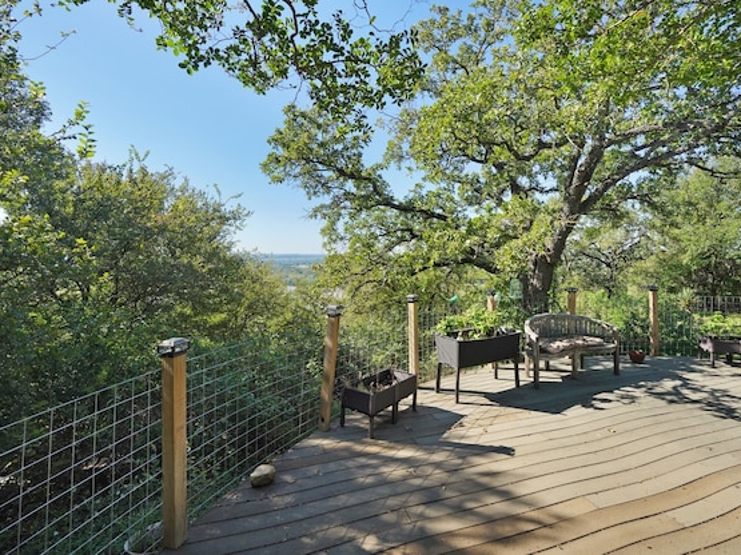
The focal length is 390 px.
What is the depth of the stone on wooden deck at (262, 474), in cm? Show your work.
Opposite edges: (249, 476), (275, 476)
Physical size ≈ 17.1 cm
Size in pixels = 275 - 249 = 26 px
Depth = focal length · physical size / size in pixels = 390 · 17.1 / 26 = 256.5 cm
